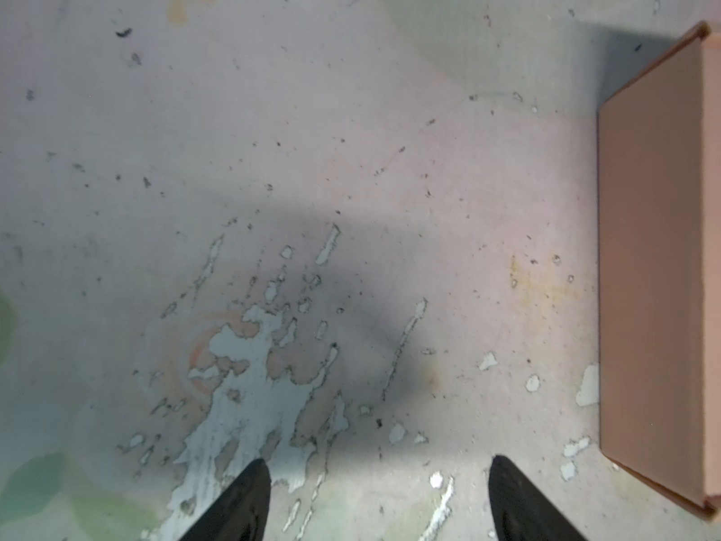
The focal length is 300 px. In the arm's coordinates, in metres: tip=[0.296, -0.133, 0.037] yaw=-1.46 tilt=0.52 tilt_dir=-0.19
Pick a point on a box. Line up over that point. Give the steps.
Box: at (711, 126)
Going straight down, the gripper lands at: (361, 431)
Offset right in the image: about 0.115 m
Offset up in the image: about 0.105 m
Image right, in the arm's axes = (cos(yaw), sin(yaw)) = (cos(-1.46), sin(-1.46)) = (0.111, -0.994)
Image up, in the arm's axes = (-sin(yaw), cos(yaw)) = (0.994, 0.111)
Move = offset right * image right + offset up * image up = 0.115 * (0.111, -0.994) + 0.105 * (0.994, 0.111) = (0.117, -0.103) m
Target = tip + move = (0.296, -0.133) + (0.117, -0.103) = (0.413, -0.236) m
Length of the move = sqrt(0.117^2 + (-0.103)^2) = 0.156 m
Lined up to begin with (within 0.02 m)? 0.156 >= 0.02, so no
